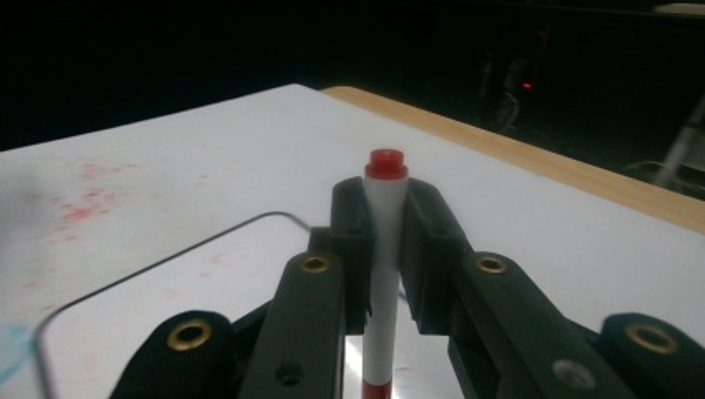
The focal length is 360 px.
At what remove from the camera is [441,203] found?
0.089 meters

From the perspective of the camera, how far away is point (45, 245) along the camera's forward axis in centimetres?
25.2

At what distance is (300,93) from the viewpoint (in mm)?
533

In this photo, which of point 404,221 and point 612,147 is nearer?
point 404,221

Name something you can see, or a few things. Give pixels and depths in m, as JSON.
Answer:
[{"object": "whiteboard", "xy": [182, 281], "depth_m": 0.218}, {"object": "marker", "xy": [383, 275], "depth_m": 0.099}]

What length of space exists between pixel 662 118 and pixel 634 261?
1390 mm

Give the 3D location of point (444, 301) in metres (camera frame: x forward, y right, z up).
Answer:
(0.078, 0.020, -0.022)

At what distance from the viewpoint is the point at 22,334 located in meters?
0.191

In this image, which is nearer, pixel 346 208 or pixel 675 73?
pixel 346 208

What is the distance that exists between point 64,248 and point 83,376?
120mm

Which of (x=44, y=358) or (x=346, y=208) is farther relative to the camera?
(x=44, y=358)

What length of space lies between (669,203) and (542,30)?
5.092 ft

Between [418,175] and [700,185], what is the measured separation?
4.614 ft

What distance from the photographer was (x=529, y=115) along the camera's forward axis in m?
1.718

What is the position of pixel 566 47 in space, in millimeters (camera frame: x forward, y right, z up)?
(1500, 896, 635)

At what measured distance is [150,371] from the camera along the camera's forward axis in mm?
50

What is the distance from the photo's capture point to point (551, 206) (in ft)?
0.936

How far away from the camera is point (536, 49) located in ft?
5.290
